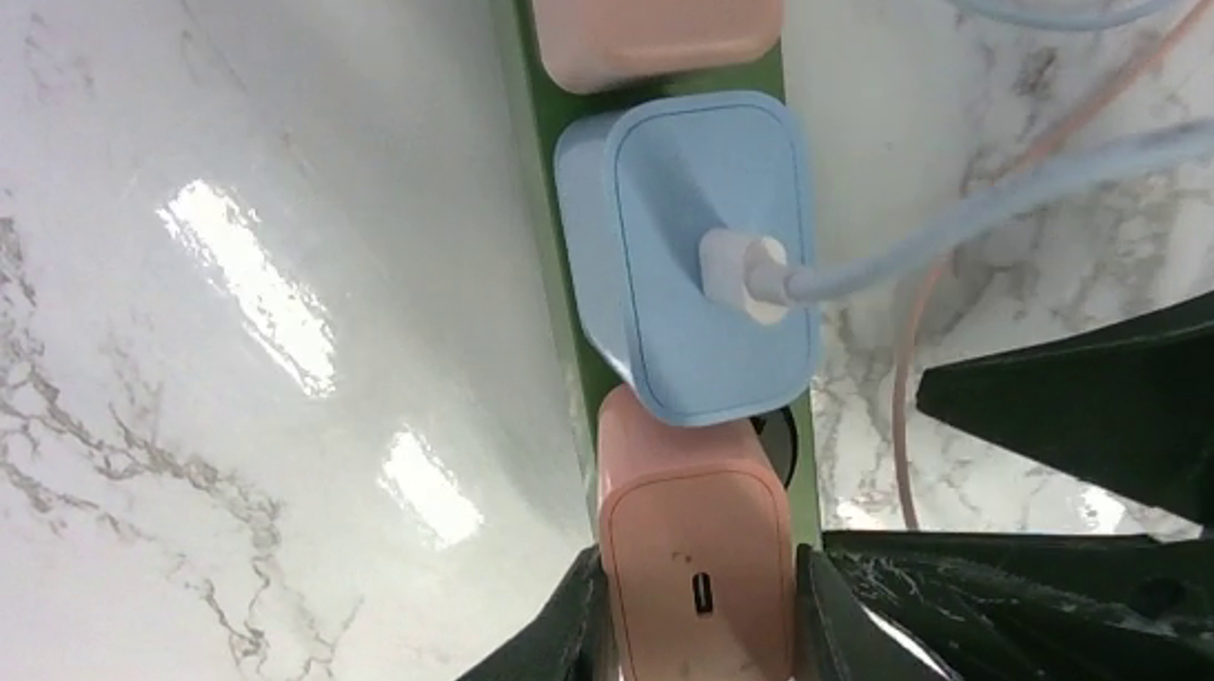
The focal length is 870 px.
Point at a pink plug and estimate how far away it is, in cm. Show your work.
Location: (693, 553)
Opposite edges: (603, 554), (788, 537)
Apparent size = √((788 - 603)² + (554 - 537)²) = 186 px
Physical size ≈ 2.7 cm
Distance = focal length × physical size / apparent size = 870 × 2.7 / 186 = 12.6 cm
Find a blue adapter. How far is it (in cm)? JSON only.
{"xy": [691, 253], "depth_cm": 11.5}
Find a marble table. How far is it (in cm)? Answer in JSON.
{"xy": [225, 364], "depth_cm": 18.8}
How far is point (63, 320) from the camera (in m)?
0.175
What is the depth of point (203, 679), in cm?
22.1
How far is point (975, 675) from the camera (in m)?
0.182
